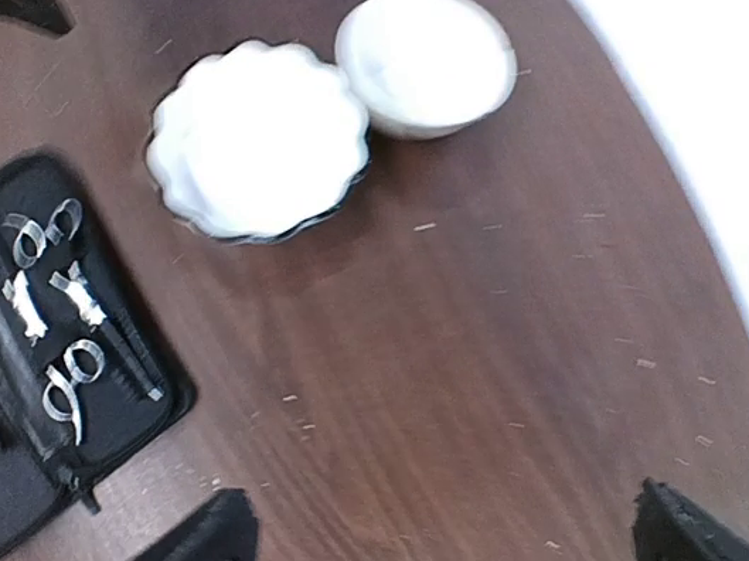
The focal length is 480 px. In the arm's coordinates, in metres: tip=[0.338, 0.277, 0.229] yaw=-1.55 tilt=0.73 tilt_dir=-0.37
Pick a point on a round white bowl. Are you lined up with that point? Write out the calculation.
Round white bowl: at (422, 57)
Going straight down, the gripper lands at: (334, 430)
Offset right in the picture ~ 0.040 m
Offset up in the picture ~ 0.238 m
Picture right, in the arm's axes = (cos(yaw), sin(yaw)) = (cos(-1.55), sin(-1.55)) = (0.021, -1.000)
Picture up, in the arm's axes = (-sin(yaw), cos(yaw)) = (1.000, 0.021)
Move = offset right * picture right + offset up * picture up = 0.040 * (0.021, -1.000) + 0.238 * (1.000, 0.021) = (0.239, -0.035) m
Goal = tip + move = (0.338, 0.277) + (0.239, -0.035) = (0.577, 0.242) m
Length of the move = sqrt(0.239**2 + (-0.035)**2) = 0.242 m
Lined up (within 0.02 m)? 0.242 >= 0.02, so no
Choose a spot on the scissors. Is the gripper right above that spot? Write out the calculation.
Scissors: at (41, 231)
Going straight down, the gripper lands at: (334, 430)
Offset right in the picture ~ -0.210 m
Offset up in the picture ~ 0.114 m
Picture right, in the arm's axes = (cos(yaw), sin(yaw)) = (cos(-1.55), sin(-1.55)) = (0.021, -1.000)
Picture up, in the arm's axes = (-sin(yaw), cos(yaw)) = (1.000, 0.021)
Move = offset right * picture right + offset up * picture up = -0.210 * (0.021, -1.000) + 0.114 * (1.000, 0.021) = (0.110, 0.212) m
Goal = tip + move = (0.338, 0.277) + (0.110, 0.212) = (0.448, 0.489) m
Length of the move = sqrt(0.110**2 + 0.212**2) = 0.239 m
Lined up (within 0.02 m)? 0.239 >= 0.02, so no
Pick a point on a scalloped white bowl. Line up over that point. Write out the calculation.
Scalloped white bowl: at (258, 139)
Going straight down, the gripper lands at: (334, 430)
Offset right in the picture ~ -0.058 m
Offset up in the picture ~ 0.173 m
Picture right, in the arm's axes = (cos(yaw), sin(yaw)) = (cos(-1.55), sin(-1.55)) = (0.021, -1.000)
Picture up, in the arm's axes = (-sin(yaw), cos(yaw)) = (1.000, 0.021)
Move = offset right * picture right + offset up * picture up = -0.058 * (0.021, -1.000) + 0.173 * (1.000, 0.021) = (0.172, 0.062) m
Goal = tip + move = (0.338, 0.277) + (0.172, 0.062) = (0.510, 0.339) m
Length of the move = sqrt(0.172**2 + 0.062**2) = 0.183 m
Already lined up (within 0.02 m)? 0.183 >= 0.02, so no
